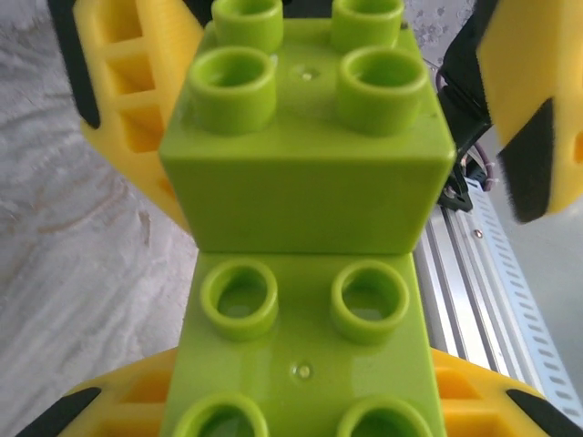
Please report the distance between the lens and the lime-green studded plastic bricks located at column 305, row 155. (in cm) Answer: 4.3 cm
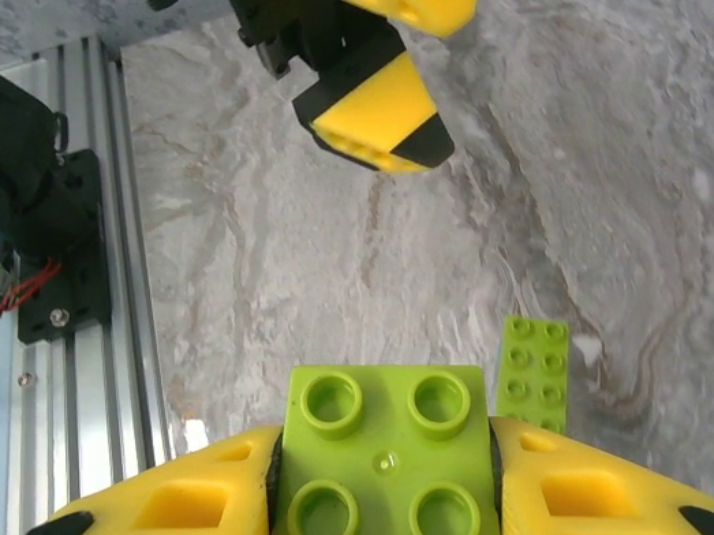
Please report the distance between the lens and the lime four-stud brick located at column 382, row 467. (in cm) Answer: 8.2 cm
